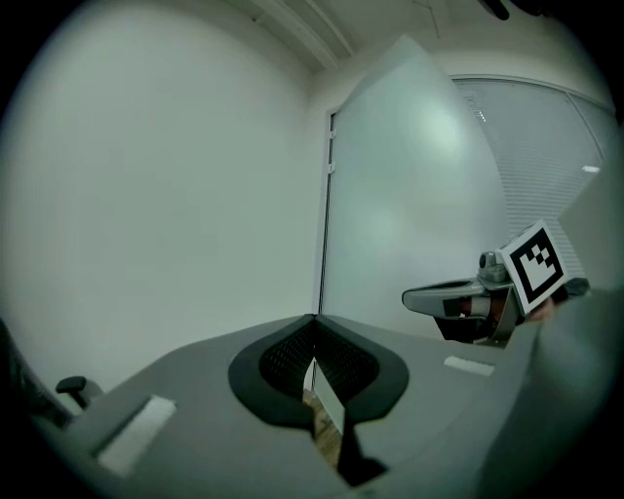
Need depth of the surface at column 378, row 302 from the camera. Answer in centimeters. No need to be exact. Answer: 71 cm
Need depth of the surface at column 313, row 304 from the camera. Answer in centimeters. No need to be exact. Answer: 91 cm
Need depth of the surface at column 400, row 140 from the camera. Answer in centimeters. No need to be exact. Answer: 68 cm
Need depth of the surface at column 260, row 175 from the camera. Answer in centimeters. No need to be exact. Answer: 74 cm
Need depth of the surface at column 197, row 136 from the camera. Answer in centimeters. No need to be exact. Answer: 46 cm
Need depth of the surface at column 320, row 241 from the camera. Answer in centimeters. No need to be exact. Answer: 93 cm
